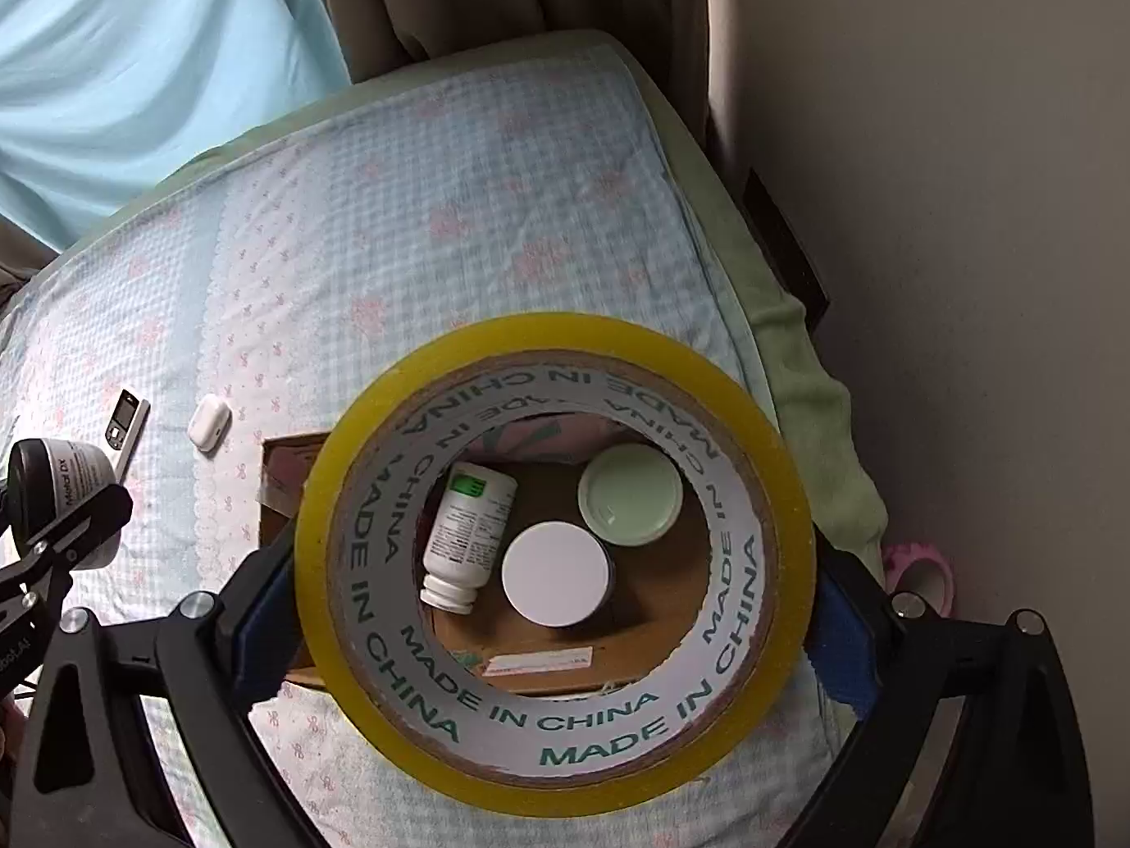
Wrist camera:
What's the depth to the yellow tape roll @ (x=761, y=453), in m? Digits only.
0.084

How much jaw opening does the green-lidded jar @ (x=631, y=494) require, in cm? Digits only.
7.0

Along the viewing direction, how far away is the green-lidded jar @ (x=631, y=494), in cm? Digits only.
32.0

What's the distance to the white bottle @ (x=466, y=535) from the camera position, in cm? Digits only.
32.4

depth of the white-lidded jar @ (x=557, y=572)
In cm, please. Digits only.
29.5

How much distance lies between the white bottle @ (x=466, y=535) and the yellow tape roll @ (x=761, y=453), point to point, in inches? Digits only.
10.9

